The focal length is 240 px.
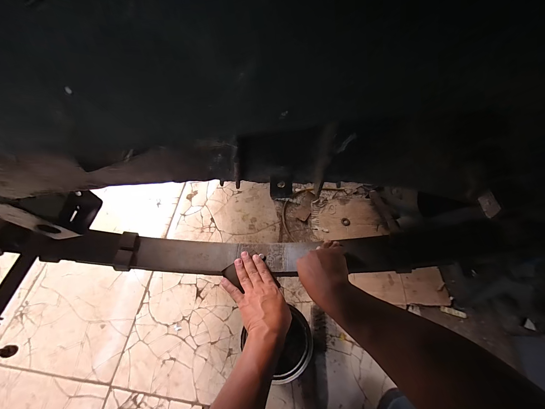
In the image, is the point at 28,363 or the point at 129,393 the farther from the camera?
the point at 28,363

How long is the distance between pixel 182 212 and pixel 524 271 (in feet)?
3.25

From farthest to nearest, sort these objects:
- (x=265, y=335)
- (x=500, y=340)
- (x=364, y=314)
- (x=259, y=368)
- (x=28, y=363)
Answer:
(x=28, y=363), (x=500, y=340), (x=265, y=335), (x=259, y=368), (x=364, y=314)

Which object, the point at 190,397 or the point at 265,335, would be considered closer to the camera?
the point at 265,335

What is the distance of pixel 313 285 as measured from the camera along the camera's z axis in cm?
35.9

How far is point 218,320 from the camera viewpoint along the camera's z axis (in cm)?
67.6

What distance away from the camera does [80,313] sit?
0.73 m

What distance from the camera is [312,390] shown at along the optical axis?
56.0cm

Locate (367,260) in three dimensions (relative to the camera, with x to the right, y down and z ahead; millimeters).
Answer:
(186, 108, 460)

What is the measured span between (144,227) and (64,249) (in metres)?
0.47

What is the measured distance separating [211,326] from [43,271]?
651mm

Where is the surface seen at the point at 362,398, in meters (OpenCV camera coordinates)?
(0.209, 0.451, 0.551)

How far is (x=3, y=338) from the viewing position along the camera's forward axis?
2.334ft

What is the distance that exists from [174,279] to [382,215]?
701 millimetres

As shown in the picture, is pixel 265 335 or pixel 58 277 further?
pixel 58 277

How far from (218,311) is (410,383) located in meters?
0.56

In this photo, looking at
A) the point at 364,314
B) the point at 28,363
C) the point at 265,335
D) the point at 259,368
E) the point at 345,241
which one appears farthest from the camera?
the point at 28,363

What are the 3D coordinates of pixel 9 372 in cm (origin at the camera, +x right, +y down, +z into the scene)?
(-74.2, 47.3, 66.6)

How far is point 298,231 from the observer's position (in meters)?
0.79

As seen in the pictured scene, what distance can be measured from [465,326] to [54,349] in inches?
44.94

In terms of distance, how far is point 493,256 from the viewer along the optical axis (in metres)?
0.39

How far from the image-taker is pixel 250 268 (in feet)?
1.54

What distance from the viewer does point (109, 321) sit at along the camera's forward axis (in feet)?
2.36
